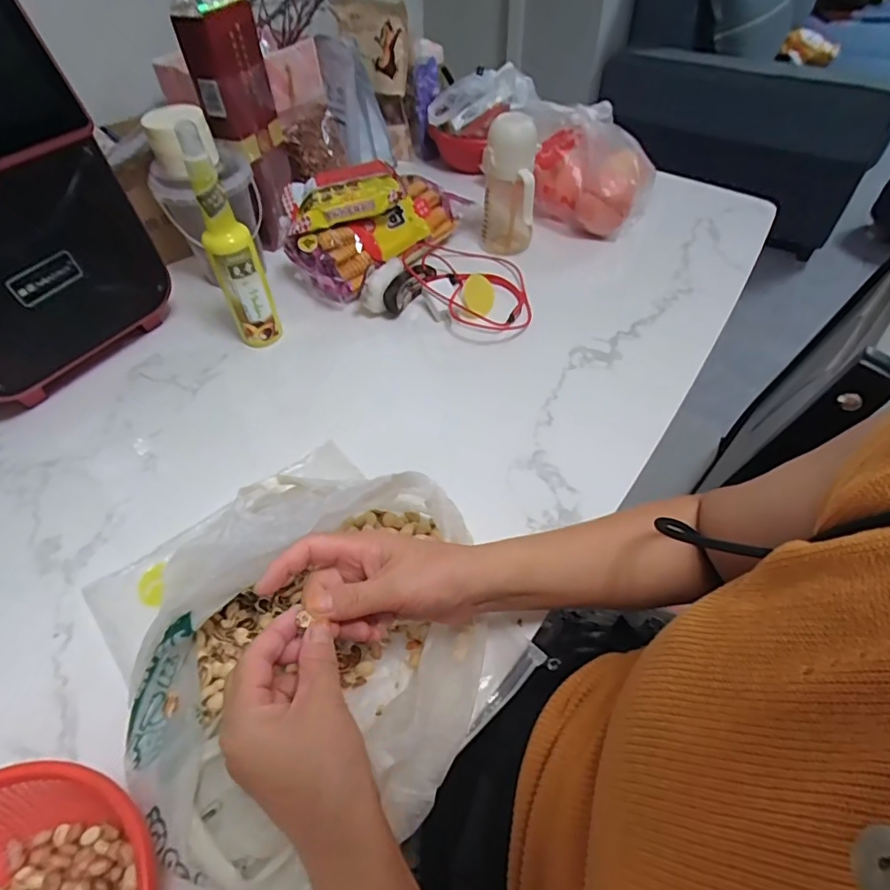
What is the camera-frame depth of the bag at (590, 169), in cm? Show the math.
Edges: (601, 101), (601, 238)
Real size parallel to the image plane ≈ 20.5 cm
Apparent size = 238 − 101 = 137 px
Focal length ≈ 510 px
Distance = focal length × real size / apparent size = 510 × 20.5 / 137 = 76.3 cm
